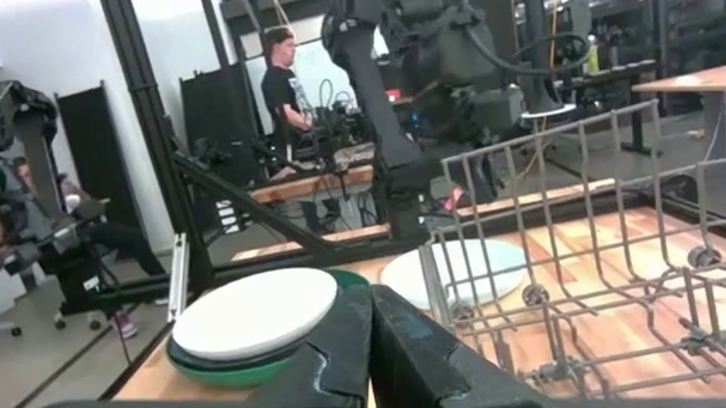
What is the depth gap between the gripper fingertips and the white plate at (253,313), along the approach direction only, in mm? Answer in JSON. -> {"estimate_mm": 358}
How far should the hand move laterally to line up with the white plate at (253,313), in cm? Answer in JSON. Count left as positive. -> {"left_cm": 10.7}
